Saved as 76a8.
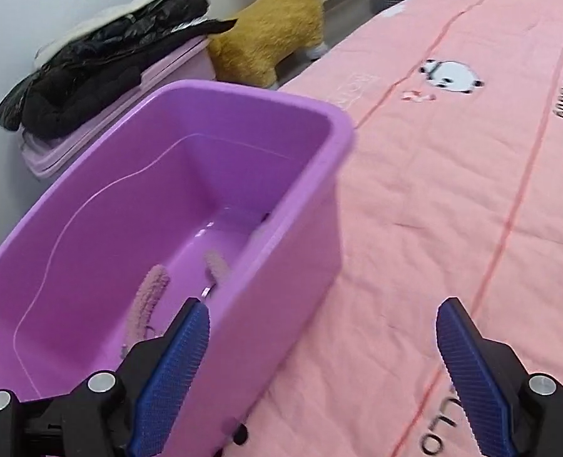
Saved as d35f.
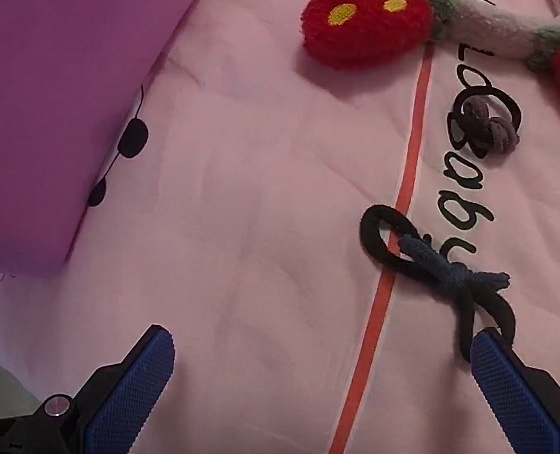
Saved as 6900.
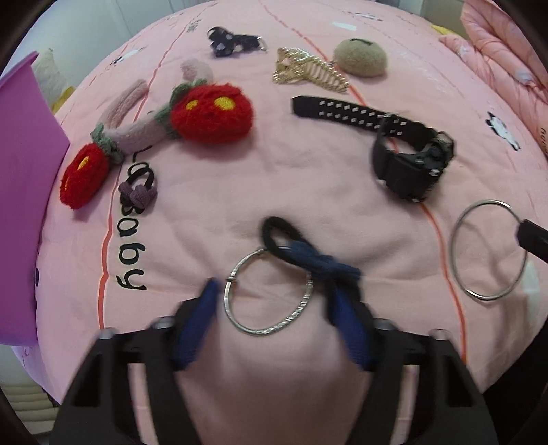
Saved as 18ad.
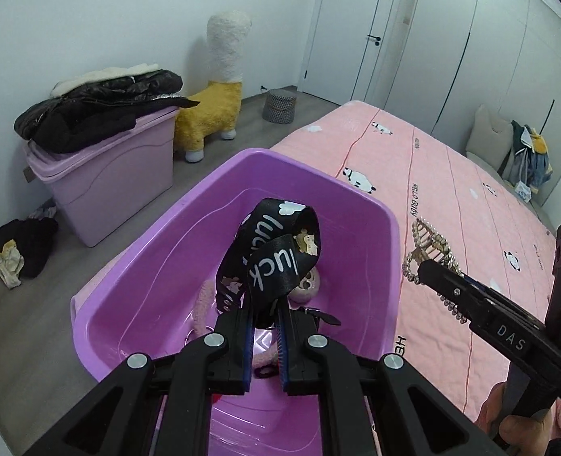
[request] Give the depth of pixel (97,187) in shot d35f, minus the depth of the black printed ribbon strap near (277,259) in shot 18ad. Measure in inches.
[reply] 2.5 inches.
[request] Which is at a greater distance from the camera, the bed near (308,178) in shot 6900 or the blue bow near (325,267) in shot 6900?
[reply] The bed.
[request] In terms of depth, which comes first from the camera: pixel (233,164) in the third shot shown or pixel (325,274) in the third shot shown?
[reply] Pixel (325,274) in the third shot shown.
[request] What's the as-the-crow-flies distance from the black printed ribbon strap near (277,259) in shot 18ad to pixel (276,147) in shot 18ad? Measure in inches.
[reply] 28.8 inches.
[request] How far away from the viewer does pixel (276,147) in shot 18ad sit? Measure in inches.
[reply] 30.5 inches.
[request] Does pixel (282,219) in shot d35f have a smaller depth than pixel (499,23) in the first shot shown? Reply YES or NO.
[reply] YES.
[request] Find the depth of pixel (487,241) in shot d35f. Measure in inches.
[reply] 5.5 inches.
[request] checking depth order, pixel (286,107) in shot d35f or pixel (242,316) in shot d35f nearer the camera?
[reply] Pixel (242,316) in shot d35f.
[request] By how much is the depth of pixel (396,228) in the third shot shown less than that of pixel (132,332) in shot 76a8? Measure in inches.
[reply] 11.6 inches.
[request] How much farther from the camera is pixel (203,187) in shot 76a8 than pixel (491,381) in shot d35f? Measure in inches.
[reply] 15.4 inches.
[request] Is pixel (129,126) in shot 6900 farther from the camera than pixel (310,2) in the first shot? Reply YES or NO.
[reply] NO.
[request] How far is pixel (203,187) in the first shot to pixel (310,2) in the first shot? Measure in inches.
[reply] 53.2 inches.
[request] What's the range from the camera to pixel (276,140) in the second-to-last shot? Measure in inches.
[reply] 5.8 inches.
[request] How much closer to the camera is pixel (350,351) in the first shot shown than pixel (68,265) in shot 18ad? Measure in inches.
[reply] 17.0 inches.
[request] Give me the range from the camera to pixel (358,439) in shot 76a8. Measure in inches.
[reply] 12.0 inches.
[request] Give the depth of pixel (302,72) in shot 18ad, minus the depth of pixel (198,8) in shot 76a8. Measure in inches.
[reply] 62.6 inches.
